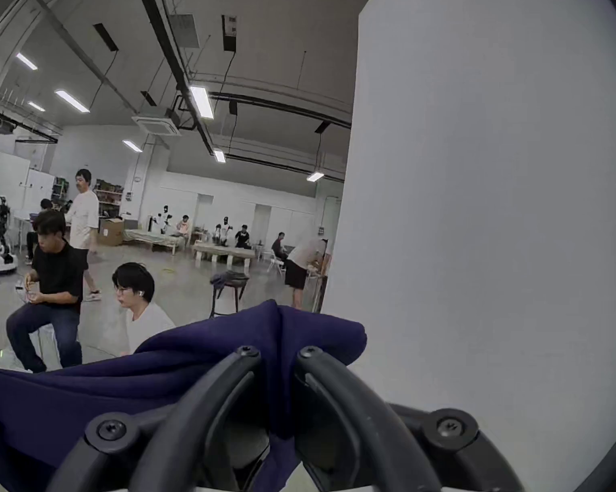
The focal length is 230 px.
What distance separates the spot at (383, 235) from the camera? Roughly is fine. 0.8 m
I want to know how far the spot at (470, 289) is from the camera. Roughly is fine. 0.4 m
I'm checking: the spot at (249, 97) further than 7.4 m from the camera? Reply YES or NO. NO
